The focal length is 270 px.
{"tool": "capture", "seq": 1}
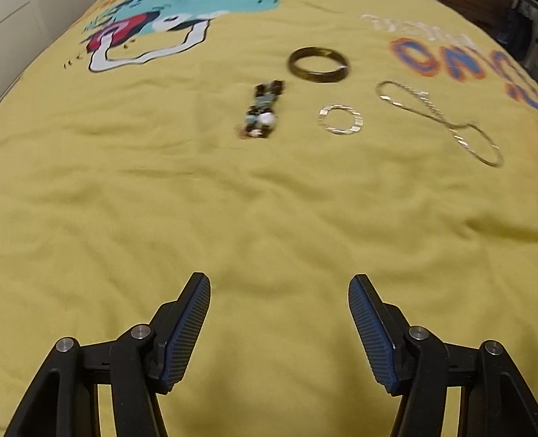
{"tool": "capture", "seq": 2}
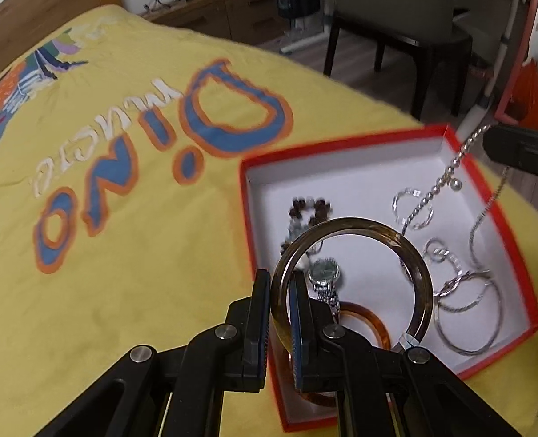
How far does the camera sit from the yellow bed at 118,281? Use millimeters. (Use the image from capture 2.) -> 214 mm
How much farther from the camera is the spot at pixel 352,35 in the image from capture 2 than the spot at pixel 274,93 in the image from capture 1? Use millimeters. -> 1211 mm
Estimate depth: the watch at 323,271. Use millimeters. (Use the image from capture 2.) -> 196 mm
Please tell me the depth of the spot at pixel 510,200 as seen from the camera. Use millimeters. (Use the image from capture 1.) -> 194 mm
